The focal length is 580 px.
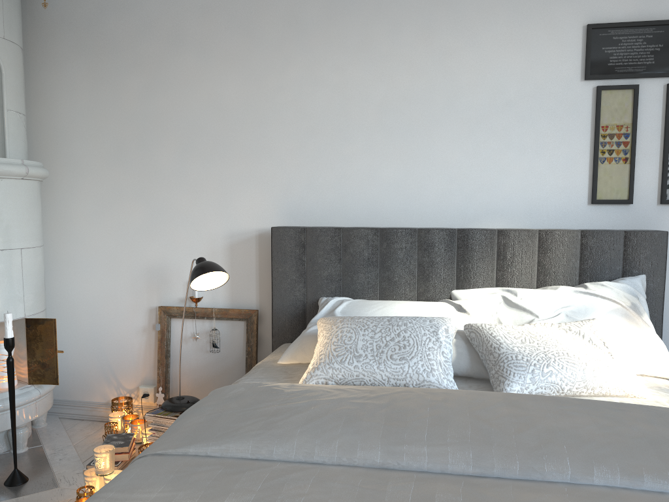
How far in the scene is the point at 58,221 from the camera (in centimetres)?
306

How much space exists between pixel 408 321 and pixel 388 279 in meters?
0.56

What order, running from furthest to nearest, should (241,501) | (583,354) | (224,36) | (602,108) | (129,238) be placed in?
(129,238) → (224,36) → (602,108) → (583,354) → (241,501)

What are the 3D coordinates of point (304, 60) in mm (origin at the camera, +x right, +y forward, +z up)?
(-143, 2730, 948)

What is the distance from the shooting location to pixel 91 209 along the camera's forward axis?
9.90 ft

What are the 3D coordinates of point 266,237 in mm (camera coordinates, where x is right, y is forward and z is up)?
(-332, 2847, 118)

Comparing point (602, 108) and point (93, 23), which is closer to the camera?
point (602, 108)

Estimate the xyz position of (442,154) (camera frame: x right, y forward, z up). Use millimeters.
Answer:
(494, 2646, 489)

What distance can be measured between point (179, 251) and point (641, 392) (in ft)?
7.00

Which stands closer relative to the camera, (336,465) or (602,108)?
(336,465)

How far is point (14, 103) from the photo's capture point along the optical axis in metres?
2.64

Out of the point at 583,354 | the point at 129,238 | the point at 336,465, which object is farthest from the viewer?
the point at 129,238

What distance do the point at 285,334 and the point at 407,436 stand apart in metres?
1.39

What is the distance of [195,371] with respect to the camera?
2.99 metres

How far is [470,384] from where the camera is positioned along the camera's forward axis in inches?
79.0

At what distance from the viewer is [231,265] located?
2896 mm

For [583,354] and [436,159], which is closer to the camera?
[583,354]

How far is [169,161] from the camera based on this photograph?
291 centimetres

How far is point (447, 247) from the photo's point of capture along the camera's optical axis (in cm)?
252

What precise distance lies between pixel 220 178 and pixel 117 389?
1264 mm

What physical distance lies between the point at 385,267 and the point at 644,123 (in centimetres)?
126

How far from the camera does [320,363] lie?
1941 mm

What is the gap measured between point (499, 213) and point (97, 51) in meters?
2.15
